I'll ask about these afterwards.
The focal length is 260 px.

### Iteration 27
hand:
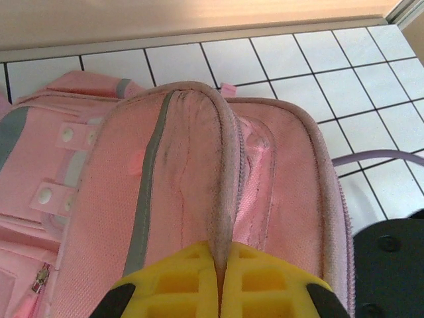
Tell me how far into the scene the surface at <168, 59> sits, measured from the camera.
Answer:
about 439 millimeters

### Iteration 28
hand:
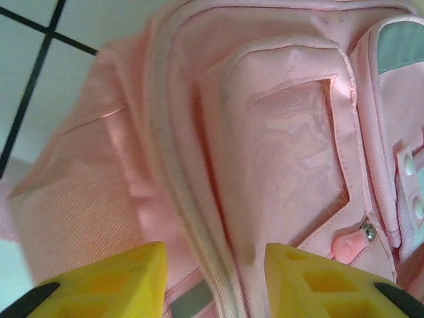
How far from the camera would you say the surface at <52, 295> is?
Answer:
about 59 millimeters
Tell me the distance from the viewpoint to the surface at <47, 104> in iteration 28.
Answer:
about 146 millimeters

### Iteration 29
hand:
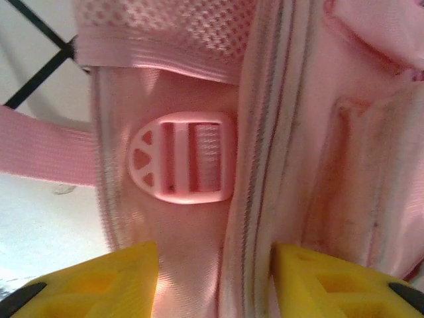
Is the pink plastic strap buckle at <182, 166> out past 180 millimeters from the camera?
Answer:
no
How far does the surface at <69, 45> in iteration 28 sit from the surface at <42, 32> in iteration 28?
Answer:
about 14 millimeters

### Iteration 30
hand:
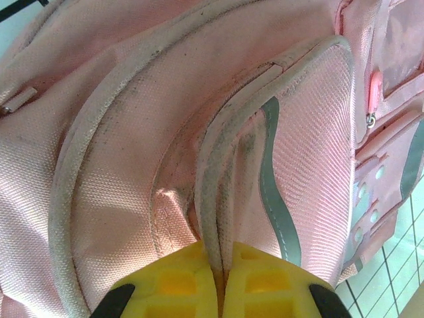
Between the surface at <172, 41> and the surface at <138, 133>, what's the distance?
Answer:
about 40 millimeters
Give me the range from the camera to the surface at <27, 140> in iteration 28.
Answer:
about 142 millimeters

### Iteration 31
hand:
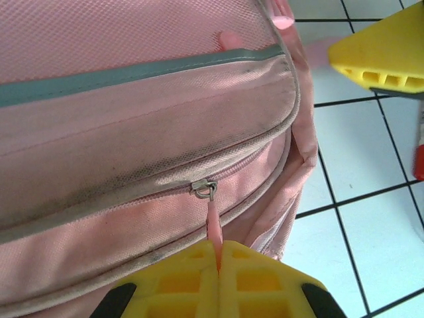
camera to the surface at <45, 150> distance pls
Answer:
about 115 millimeters
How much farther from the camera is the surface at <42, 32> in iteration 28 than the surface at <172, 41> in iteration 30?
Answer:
38 millimeters
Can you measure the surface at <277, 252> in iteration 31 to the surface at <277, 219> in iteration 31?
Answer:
about 30 millimeters
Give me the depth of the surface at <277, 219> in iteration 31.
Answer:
about 170 millimeters
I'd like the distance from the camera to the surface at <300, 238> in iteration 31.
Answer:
about 230 millimeters
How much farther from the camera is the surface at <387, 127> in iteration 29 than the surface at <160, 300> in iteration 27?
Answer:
27 millimeters
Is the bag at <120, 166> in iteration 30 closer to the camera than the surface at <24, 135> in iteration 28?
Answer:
yes
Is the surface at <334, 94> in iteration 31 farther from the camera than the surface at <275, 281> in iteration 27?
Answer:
yes
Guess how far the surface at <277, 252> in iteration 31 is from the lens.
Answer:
about 183 millimeters
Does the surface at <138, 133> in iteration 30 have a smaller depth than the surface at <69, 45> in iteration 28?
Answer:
yes
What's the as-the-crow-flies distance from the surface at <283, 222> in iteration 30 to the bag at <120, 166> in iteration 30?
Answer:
about 91 millimeters
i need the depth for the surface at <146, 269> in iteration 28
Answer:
about 71 millimeters
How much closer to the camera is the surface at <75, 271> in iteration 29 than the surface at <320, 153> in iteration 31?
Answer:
186 millimeters
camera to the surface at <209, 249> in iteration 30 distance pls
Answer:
about 79 millimeters
